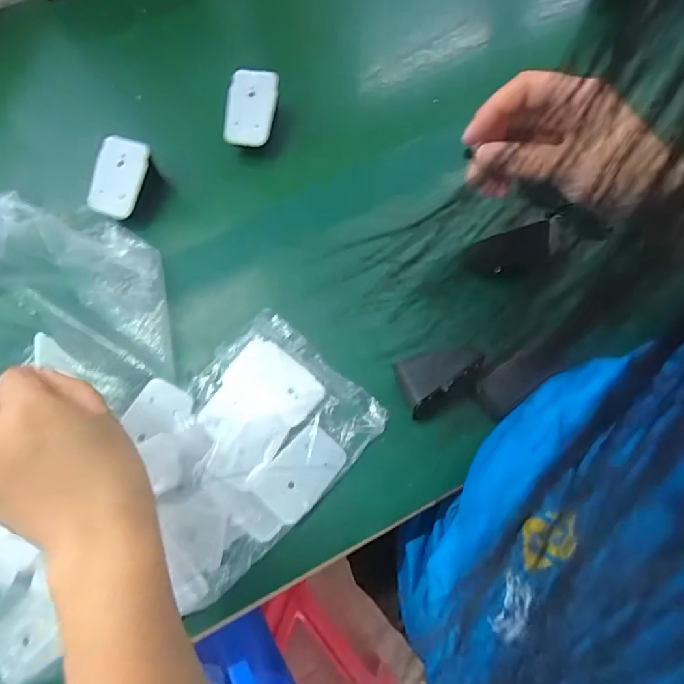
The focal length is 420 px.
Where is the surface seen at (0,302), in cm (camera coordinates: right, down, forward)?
(-28.6, -3.3, 35.1)

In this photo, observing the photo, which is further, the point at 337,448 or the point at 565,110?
the point at 337,448

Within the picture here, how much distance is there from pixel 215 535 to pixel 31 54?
0.647 meters

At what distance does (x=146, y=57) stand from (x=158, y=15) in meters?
0.063

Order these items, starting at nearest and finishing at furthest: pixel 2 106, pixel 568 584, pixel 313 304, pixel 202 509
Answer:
1. pixel 568 584
2. pixel 202 509
3. pixel 313 304
4. pixel 2 106

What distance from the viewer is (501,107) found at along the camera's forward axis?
0.258 meters

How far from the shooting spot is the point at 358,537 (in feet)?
1.044

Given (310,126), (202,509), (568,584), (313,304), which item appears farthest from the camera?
(310,126)

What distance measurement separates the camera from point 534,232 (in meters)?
0.342

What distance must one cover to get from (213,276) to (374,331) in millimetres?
151

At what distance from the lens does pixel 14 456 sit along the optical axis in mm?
198

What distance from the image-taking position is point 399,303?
36.8 centimetres

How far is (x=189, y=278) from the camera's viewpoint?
0.371m

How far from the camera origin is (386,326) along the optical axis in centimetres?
36.2

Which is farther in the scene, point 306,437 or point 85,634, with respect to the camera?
point 306,437

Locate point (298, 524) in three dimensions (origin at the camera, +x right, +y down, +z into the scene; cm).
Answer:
(-3.3, 13.6, 31.3)

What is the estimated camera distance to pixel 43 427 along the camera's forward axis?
20.8cm

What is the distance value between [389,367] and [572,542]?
20.0cm

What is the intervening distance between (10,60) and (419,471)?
2.329ft

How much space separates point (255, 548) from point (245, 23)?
637 millimetres

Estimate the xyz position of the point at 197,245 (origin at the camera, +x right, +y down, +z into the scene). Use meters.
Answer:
(-0.132, -0.089, 0.384)

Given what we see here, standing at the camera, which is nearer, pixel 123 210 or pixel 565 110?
pixel 565 110

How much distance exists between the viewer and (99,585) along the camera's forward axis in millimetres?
192
